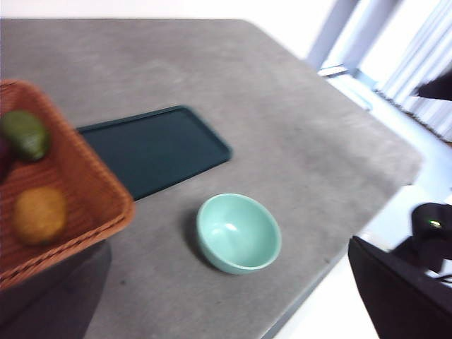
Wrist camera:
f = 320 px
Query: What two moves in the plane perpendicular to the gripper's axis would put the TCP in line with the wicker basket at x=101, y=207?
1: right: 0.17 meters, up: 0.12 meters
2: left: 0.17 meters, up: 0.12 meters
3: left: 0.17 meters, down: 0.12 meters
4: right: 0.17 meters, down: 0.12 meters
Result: 3: left: 0.17 meters, down: 0.12 meters
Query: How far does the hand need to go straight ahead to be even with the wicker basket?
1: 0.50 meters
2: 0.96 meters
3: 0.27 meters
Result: 3: 0.27 meters
